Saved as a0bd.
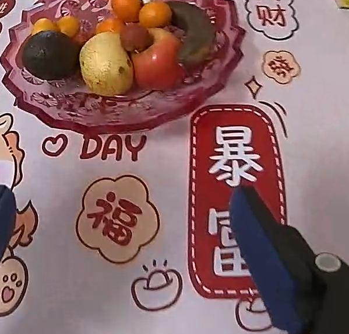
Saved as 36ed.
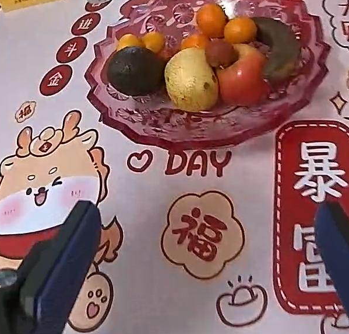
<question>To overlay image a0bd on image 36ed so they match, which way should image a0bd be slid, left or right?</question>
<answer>Right</answer>
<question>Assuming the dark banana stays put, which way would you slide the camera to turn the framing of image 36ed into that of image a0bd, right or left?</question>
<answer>Right</answer>
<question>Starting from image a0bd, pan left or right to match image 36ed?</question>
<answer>Left</answer>
